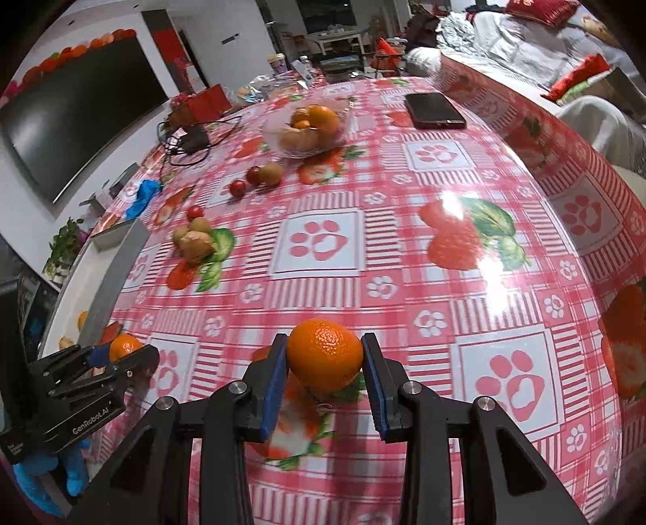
[INFO] the tray at pixel (117, 267) distance to camera (centimetres): 24.3
[INFO] the spot at pixel (293, 122)-the spot at pixel (318, 295) closer to camera: spot at pixel (318, 295)
[INFO] the spot at pixel (345, 149) depth estimate (centimetres): 28.0
[INFO] the spot at pixel (250, 204) depth estimate (centimetres): 25.9
[INFO] viewer distance to the spot at pixel (194, 155) (centimetres): 45.7
[INFO] nearer item, the spot at pixel (406, 107) vs the spot at pixel (146, 249): spot at pixel (146, 249)
